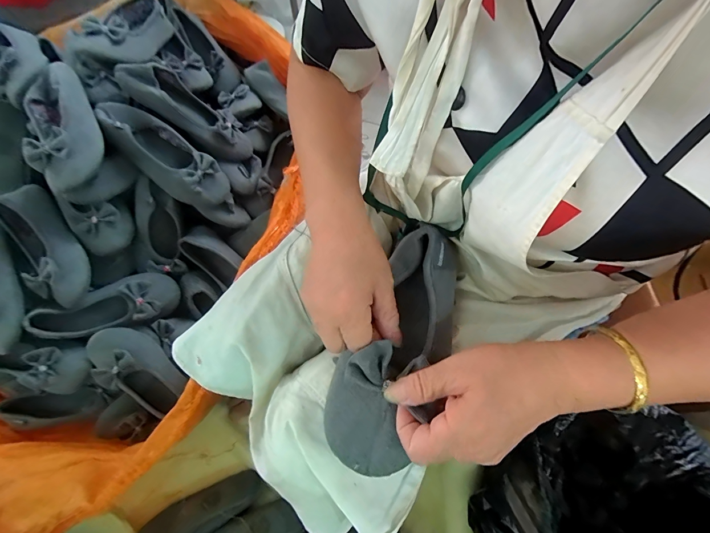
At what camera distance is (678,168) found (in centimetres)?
16.2

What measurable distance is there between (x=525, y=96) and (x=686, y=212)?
104mm

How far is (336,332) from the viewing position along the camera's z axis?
0.275 m

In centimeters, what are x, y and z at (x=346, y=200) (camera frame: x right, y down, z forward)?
(-0.7, -5.7, 28.5)

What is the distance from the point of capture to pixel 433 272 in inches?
12.48

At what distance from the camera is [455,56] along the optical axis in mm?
196

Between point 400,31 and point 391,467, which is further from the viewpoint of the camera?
point 391,467

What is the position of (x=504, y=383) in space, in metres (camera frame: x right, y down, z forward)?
(0.099, 0.077, 0.217)

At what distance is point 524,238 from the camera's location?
8.48 inches

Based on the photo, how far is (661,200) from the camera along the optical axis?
172 mm

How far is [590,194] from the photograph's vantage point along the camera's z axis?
7.59 inches

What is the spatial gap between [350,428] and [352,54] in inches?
12.73

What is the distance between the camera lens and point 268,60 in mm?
768

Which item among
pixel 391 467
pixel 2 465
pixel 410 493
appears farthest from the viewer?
pixel 2 465

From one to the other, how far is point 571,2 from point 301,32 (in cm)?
24.6

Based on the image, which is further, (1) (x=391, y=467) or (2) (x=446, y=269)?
(2) (x=446, y=269)

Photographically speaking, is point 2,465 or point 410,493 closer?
point 410,493

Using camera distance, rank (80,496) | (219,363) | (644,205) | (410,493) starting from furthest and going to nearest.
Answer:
(80,496) → (219,363) → (410,493) → (644,205)

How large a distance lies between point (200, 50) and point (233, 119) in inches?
9.42

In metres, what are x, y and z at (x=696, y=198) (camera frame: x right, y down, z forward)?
(0.168, -0.034, 0.162)

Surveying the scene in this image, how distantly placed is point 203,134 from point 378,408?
0.606 metres

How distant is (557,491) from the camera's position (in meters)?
0.397

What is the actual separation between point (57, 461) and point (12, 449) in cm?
12.7
